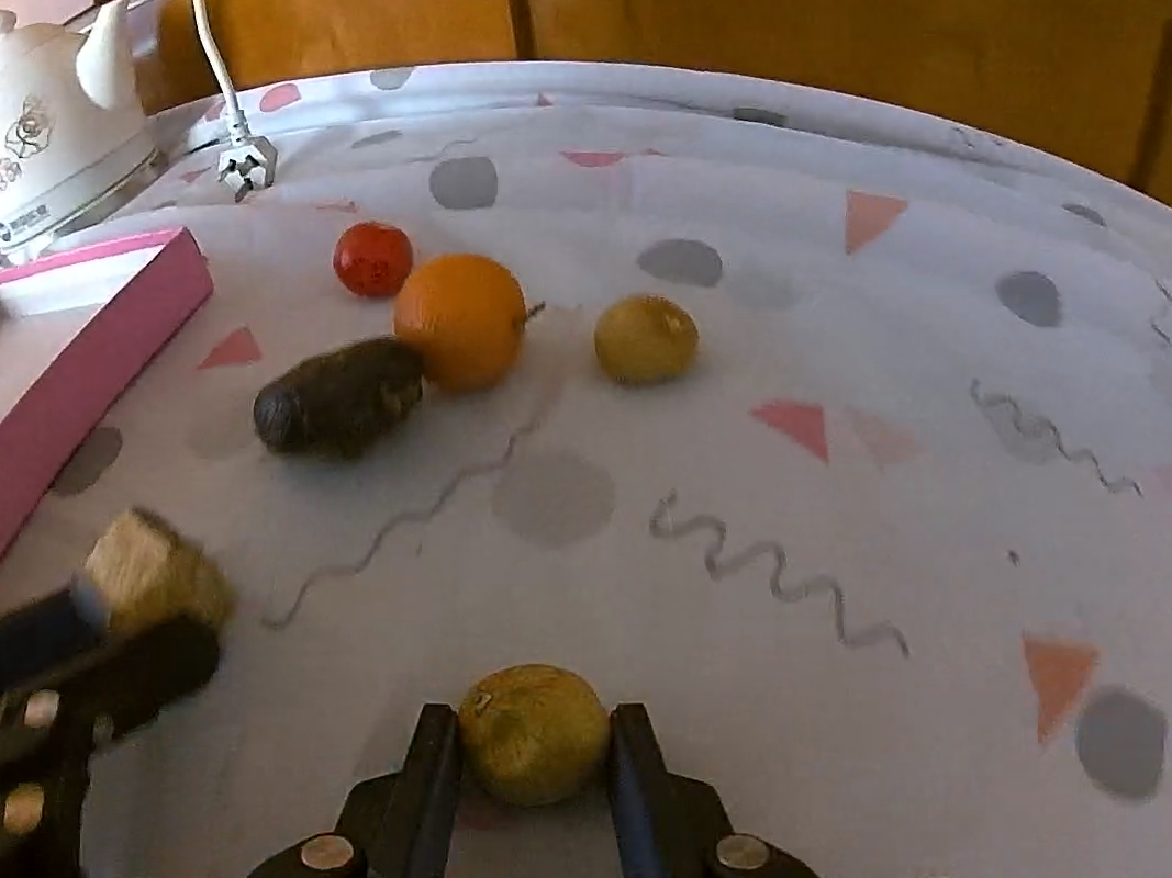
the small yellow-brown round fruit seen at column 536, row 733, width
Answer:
Approx. 25 mm
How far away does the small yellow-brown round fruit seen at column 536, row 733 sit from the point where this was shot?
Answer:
Approx. 105 mm
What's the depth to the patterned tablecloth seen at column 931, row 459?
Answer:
Approx. 160 mm
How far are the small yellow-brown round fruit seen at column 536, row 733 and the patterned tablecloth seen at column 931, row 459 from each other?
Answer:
Approx. 133 mm
